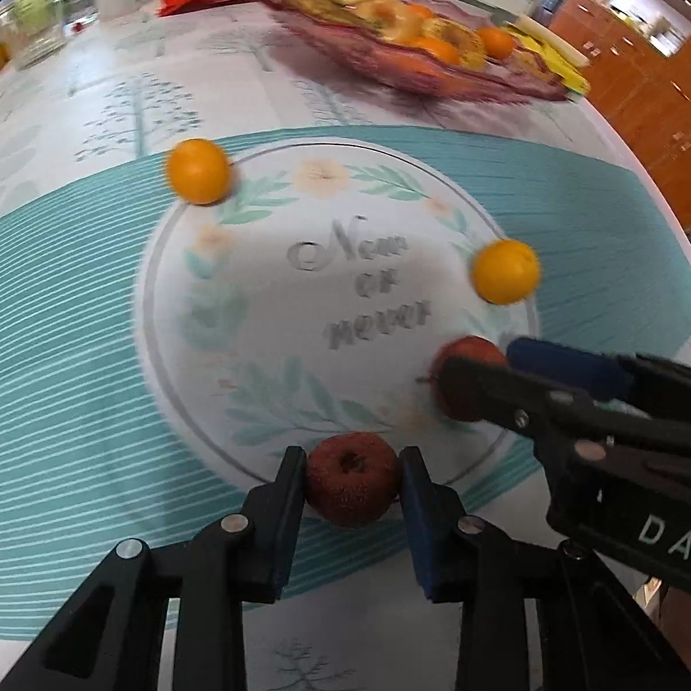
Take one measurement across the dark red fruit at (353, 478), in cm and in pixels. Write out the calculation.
Real span ≈ 3.2 cm
Edges: (353, 431), (353, 527)
Apparent span = 527 - 431 = 96 px
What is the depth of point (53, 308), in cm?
11.9
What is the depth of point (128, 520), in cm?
10.6
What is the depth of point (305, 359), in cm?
14.0
